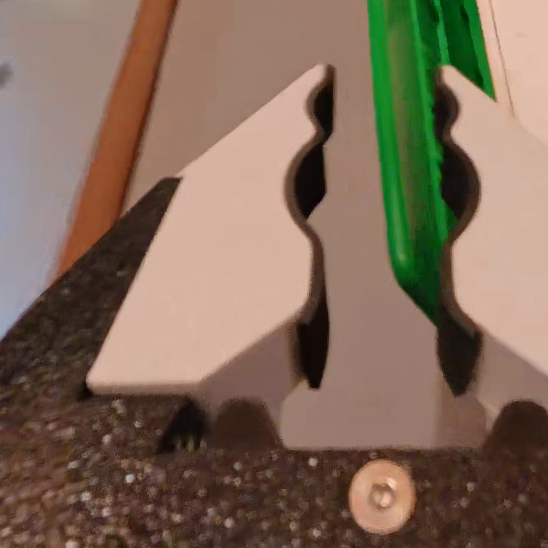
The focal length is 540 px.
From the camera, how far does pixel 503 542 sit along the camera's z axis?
0.05 m

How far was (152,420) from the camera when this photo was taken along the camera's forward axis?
0.230 feet

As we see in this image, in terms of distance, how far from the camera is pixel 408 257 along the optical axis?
0.407 ft

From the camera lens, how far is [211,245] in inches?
3.44

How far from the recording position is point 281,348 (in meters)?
0.07

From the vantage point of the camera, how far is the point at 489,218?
0.08 metres

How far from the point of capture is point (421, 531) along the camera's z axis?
54mm
